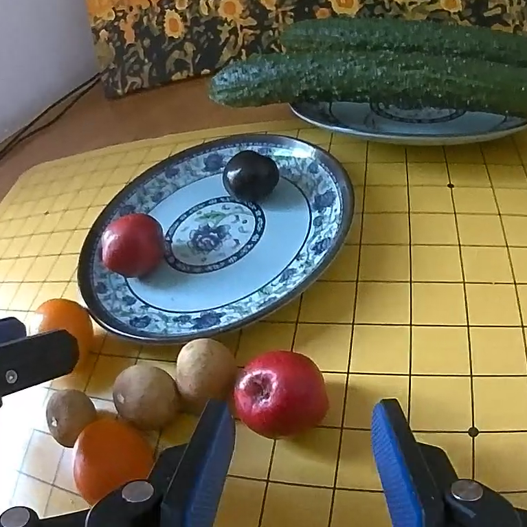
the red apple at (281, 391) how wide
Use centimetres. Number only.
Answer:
3.1
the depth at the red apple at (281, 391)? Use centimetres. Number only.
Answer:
13.0
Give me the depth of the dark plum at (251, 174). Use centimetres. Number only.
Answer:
21.0
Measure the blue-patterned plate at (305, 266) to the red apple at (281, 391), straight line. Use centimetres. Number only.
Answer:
7.1
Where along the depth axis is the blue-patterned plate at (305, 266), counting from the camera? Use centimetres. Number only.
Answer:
18.6
